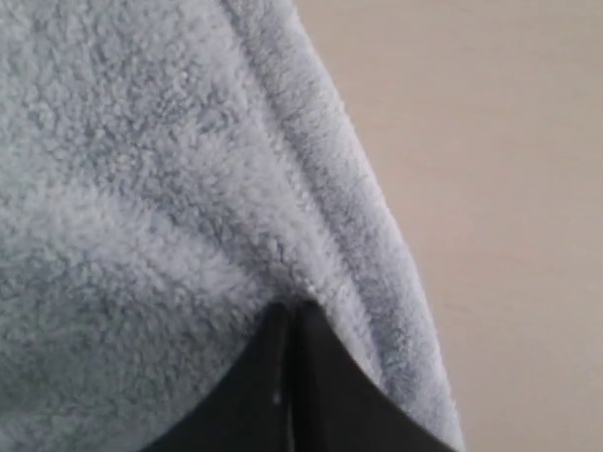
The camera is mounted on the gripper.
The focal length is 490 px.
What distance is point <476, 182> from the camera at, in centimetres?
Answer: 13.1
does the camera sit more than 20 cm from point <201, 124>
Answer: nope
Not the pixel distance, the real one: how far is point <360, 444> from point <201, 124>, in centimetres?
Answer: 7.3
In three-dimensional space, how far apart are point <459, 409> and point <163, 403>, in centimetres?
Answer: 7.6
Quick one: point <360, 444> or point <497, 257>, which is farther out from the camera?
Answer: point <497, 257>
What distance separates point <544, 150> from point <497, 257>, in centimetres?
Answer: 3.2
